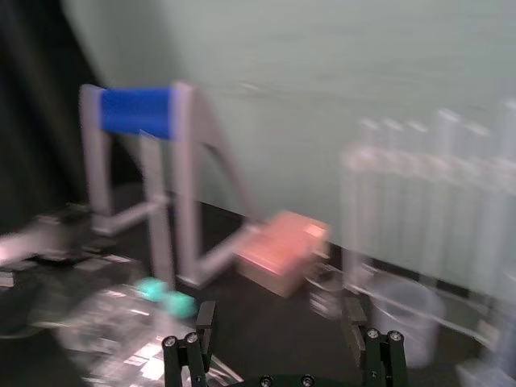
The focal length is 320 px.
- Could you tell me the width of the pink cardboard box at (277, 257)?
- 87 mm.
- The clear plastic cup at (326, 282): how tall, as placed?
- 49 mm.
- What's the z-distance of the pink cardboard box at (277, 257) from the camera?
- 418 mm.
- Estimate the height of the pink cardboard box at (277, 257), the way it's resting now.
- 56 mm.
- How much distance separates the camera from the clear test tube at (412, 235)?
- 665 mm.
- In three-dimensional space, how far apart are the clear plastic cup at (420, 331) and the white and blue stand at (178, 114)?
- 355 mm.
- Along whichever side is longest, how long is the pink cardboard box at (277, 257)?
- 126 mm.
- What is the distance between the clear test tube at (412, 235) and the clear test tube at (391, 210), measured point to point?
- 67 mm.
